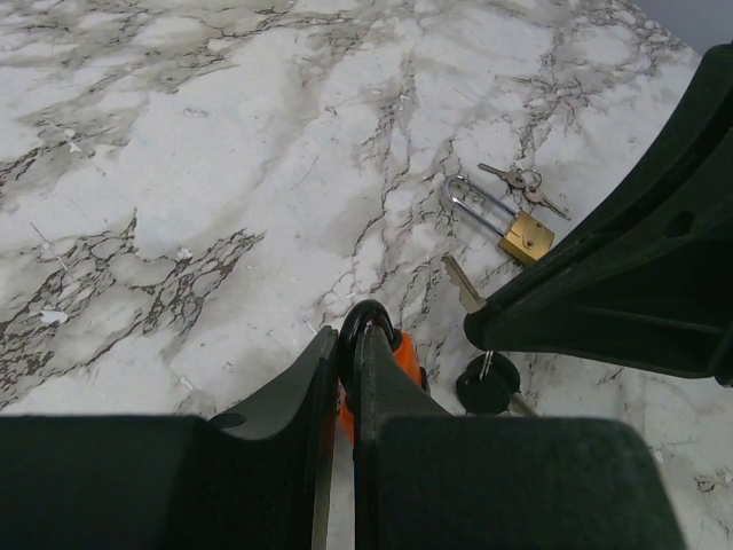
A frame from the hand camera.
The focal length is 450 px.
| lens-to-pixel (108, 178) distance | 20.7 cm |
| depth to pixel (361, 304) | 14.8 cm |
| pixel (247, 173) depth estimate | 23.3 cm |
